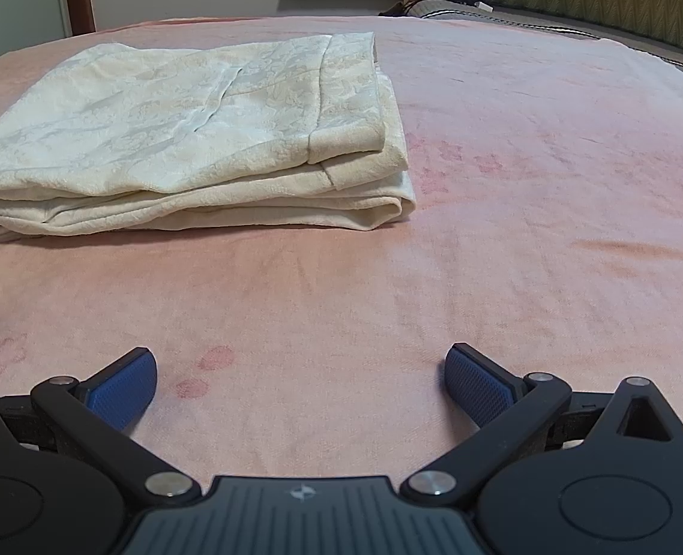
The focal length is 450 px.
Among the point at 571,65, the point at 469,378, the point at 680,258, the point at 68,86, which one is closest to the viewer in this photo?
the point at 469,378

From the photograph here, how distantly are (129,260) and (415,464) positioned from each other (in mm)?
144

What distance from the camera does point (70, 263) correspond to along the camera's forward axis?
0.178m

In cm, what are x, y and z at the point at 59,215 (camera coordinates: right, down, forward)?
(-13.1, -2.8, 17.9)

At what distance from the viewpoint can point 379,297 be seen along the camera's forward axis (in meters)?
0.173

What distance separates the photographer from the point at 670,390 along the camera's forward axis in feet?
0.441

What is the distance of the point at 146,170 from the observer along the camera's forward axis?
0.183 meters

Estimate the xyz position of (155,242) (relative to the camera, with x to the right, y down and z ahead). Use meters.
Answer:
(-0.085, -0.015, 0.193)

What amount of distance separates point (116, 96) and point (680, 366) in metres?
0.366

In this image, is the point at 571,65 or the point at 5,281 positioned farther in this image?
the point at 571,65

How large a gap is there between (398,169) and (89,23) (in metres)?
1.609

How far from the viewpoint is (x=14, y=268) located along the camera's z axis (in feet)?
0.570

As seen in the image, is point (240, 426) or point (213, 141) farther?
point (213, 141)

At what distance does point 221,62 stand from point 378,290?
0.231m

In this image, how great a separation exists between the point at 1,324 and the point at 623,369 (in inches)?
9.82

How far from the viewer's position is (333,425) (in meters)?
0.131

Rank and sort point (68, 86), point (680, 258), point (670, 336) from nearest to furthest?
point (670, 336)
point (680, 258)
point (68, 86)

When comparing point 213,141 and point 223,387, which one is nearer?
point 223,387

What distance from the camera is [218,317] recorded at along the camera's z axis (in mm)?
162

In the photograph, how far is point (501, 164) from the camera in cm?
25.7

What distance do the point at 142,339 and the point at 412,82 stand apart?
0.321 metres

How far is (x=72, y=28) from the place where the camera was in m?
1.199

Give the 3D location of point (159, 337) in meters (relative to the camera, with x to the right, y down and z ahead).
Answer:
(-0.066, 0.023, 0.153)
